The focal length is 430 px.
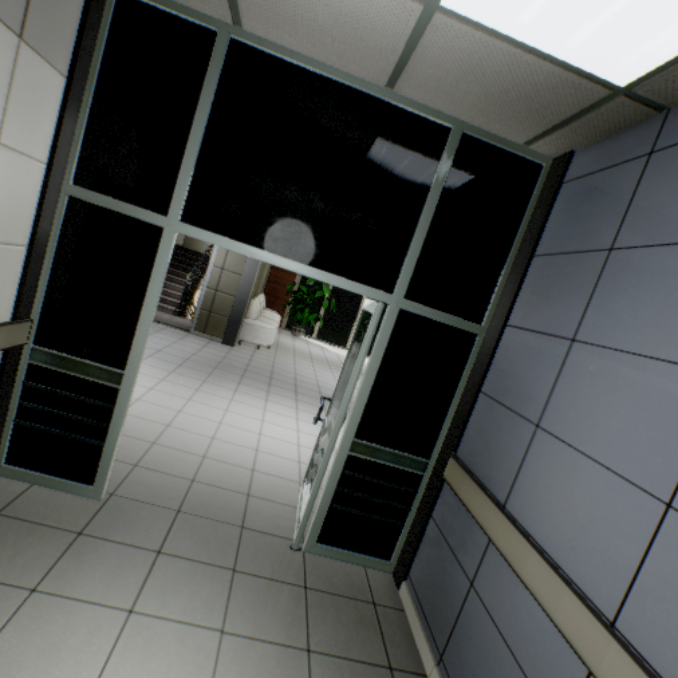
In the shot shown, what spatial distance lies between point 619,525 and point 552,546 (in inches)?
14.7

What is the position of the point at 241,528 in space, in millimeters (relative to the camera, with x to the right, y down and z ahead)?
(-755, 1474, 3261)

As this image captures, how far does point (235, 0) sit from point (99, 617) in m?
3.40

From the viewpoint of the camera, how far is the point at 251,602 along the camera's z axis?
101 inches

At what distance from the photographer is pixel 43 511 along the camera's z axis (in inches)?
107

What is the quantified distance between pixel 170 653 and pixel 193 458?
2119mm

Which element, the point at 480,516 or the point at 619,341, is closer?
the point at 619,341

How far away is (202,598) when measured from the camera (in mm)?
2476

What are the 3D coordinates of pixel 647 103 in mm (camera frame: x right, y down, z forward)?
(1511, -1148, 2171)

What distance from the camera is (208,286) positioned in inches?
377

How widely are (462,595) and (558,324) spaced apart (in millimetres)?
1635

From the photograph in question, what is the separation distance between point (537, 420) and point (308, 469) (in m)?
2.39

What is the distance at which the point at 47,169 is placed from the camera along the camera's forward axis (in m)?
2.54

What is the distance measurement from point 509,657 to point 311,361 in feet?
31.6

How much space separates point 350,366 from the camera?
140 inches

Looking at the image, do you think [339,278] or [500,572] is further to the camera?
[339,278]

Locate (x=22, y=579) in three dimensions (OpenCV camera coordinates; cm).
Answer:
(-167, 127, 219)

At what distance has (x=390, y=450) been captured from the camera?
3.22 m

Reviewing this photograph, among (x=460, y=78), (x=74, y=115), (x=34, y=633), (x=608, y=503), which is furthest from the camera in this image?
(x=74, y=115)

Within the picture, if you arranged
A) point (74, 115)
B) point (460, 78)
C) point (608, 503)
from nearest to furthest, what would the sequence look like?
point (608, 503) → point (460, 78) → point (74, 115)

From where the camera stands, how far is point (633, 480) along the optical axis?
1672mm

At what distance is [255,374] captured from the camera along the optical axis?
804cm

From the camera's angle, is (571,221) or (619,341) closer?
(619,341)
